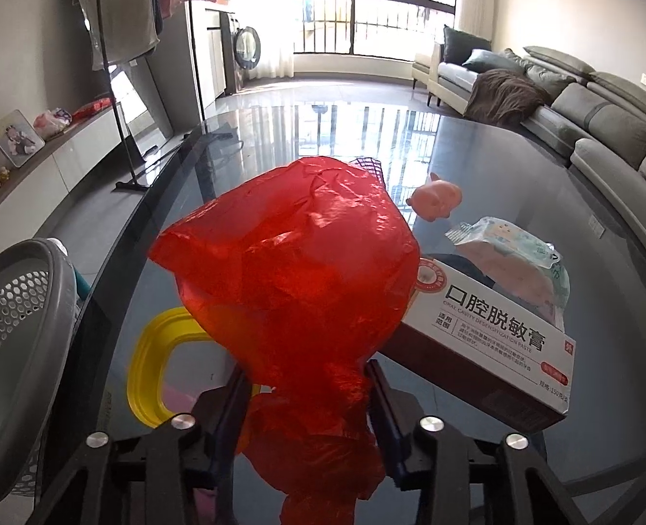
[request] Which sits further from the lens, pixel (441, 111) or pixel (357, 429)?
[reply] That would be pixel (441, 111).
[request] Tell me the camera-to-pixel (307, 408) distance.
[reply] Depth: 0.088 m.
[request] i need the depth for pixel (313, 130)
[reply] About 0.404 m from the camera.
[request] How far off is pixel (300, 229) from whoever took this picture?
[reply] 0.089 m or so.
